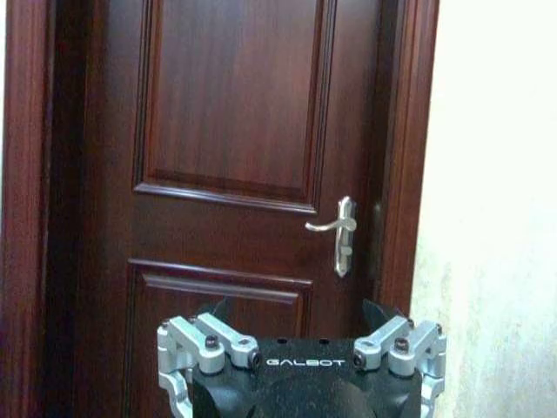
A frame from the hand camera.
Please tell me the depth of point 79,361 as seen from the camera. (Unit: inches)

approx. 26.5 inches

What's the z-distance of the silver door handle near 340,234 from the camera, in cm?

approx. 67.9 centimeters

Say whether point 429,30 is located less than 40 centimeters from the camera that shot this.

no

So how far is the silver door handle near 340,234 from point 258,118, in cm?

approx. 28.4 centimeters

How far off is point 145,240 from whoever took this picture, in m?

approx. 0.672 meters

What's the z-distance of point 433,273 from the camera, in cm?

approx. 61.0 centimeters

